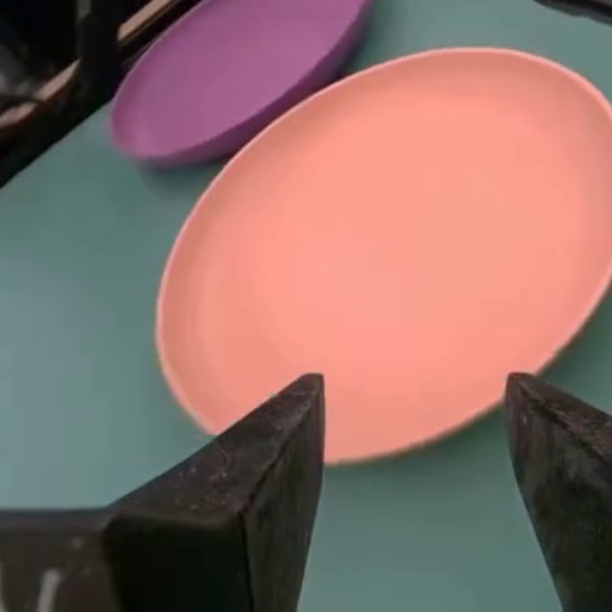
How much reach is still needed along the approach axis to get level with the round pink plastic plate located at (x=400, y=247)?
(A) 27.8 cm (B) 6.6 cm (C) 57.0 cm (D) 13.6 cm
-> (D) 13.6 cm
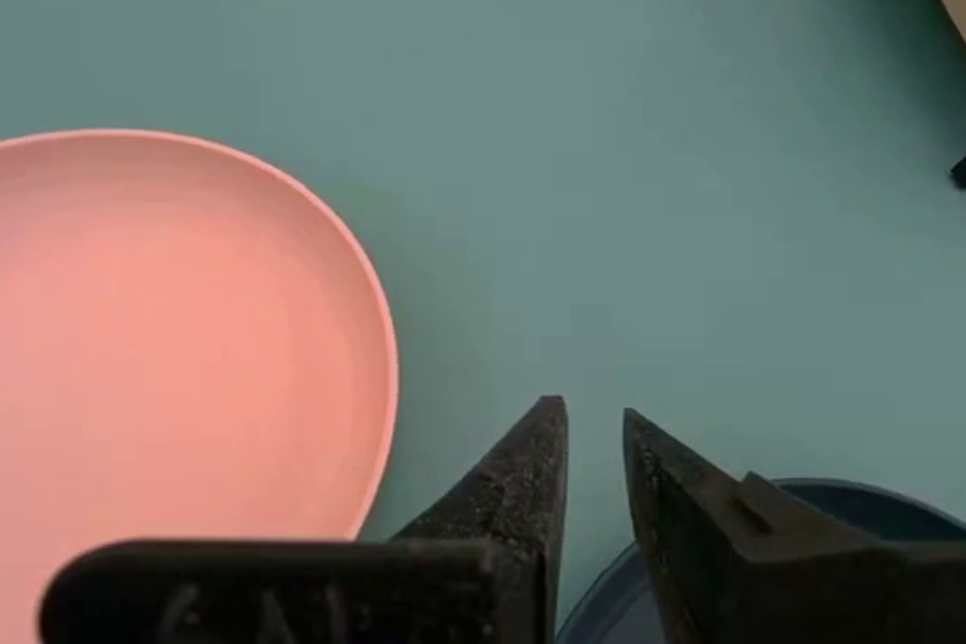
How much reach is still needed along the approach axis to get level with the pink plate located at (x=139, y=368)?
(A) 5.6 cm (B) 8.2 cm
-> (B) 8.2 cm
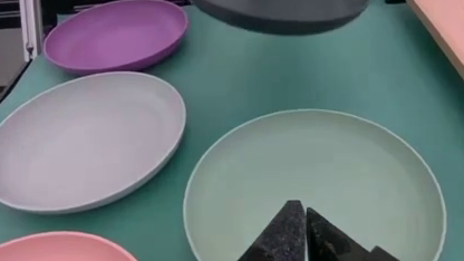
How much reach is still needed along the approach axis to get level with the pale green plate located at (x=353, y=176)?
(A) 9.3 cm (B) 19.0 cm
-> (B) 19.0 cm
